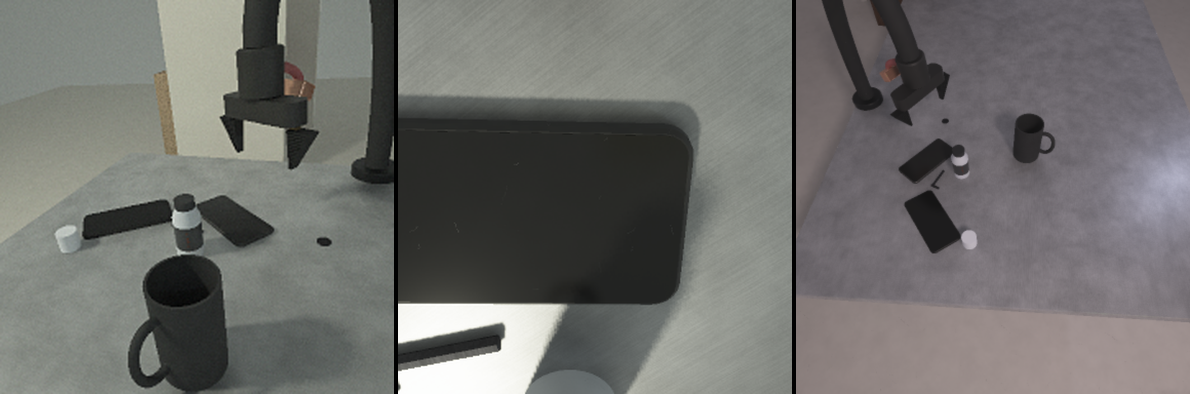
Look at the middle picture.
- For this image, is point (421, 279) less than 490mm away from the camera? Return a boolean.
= True
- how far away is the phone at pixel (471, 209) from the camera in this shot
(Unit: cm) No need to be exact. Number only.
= 21
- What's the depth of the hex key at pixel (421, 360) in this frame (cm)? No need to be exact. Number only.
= 24
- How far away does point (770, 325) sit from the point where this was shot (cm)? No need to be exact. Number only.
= 24
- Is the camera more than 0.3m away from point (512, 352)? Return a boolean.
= False
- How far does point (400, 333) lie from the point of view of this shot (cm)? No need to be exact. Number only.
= 24
